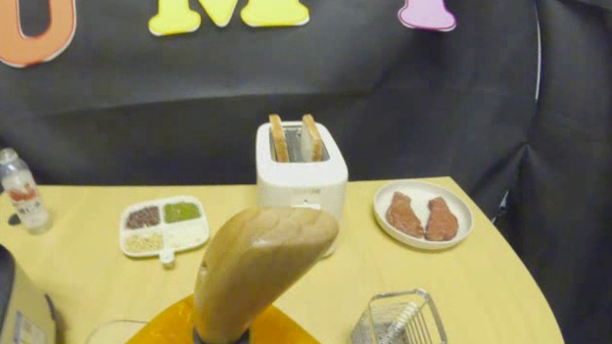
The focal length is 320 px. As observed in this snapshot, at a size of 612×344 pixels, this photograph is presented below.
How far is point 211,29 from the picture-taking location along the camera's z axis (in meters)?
0.602

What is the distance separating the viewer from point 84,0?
486 mm

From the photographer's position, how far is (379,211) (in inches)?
22.77

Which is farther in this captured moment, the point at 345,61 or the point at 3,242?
the point at 345,61

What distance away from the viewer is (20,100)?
20.89 inches

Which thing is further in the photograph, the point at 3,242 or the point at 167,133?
the point at 167,133

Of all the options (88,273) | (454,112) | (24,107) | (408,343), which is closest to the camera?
(408,343)

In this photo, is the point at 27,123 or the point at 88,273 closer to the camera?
the point at 88,273

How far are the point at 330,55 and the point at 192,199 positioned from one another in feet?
1.539

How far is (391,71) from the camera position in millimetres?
713

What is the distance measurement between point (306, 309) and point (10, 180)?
55.5 cm

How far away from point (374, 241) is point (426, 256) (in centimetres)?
9.8

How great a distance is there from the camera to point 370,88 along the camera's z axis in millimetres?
724

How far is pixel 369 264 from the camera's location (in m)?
0.472

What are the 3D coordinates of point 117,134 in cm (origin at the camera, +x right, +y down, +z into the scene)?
(-44.2, -10.4, 64.8)

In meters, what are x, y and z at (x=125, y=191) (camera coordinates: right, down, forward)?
(-0.398, 0.051, 0.617)

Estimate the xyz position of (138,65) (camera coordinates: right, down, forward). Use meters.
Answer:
(-0.359, -0.278, 0.593)

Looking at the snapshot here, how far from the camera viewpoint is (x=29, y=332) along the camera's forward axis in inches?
6.75

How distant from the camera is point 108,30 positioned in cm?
53.9

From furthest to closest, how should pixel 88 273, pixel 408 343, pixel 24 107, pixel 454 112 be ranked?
pixel 454 112
pixel 24 107
pixel 88 273
pixel 408 343

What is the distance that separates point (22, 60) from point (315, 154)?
74.8 centimetres

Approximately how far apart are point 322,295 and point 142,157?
0.558 meters

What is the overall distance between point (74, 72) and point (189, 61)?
11.25 inches
